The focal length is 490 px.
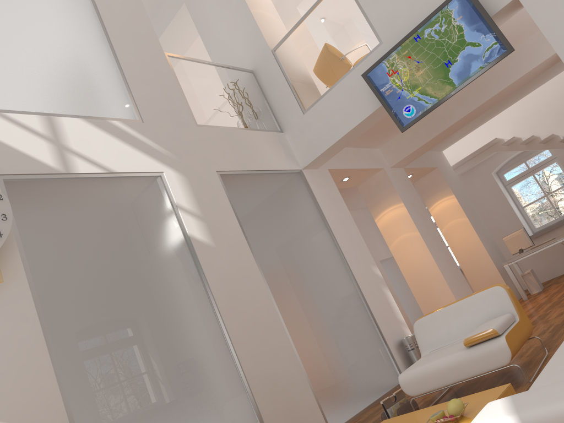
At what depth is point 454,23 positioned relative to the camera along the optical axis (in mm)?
4952

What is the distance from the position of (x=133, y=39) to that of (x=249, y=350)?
3.75 meters

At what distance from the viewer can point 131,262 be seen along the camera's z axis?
4.20 m

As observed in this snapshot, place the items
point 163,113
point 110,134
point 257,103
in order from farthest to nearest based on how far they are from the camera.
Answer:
point 257,103 > point 163,113 > point 110,134

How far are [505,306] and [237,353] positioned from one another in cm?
232

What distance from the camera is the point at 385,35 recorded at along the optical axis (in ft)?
18.6

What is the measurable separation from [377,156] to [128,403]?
600 centimetres

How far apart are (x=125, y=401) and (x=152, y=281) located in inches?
40.5

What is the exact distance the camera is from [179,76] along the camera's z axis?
5.92 meters

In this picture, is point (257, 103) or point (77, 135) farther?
point (257, 103)

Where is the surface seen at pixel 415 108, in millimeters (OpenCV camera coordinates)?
(1481, -1139, 5417)

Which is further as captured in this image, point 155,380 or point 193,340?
point 193,340

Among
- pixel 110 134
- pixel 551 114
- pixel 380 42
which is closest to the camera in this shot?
pixel 110 134

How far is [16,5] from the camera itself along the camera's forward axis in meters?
4.79

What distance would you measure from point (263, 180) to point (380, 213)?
3.15 m

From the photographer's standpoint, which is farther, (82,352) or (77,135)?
(77,135)

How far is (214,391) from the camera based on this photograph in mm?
4110

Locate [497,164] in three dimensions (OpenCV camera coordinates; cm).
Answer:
(489, -107, 1108)

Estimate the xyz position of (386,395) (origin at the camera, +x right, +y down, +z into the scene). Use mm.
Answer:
(1175, 2074, 5498)

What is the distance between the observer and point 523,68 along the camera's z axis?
698 centimetres

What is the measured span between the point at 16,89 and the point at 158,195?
1536mm

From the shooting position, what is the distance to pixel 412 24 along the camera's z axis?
5462mm

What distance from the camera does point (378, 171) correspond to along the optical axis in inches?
328
